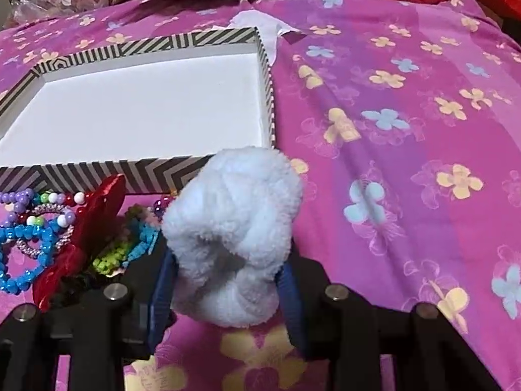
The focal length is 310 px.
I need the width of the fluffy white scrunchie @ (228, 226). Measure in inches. 1.6 inches
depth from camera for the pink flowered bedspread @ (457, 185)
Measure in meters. 0.191 meters
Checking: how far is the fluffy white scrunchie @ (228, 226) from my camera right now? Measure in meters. 0.091 meters
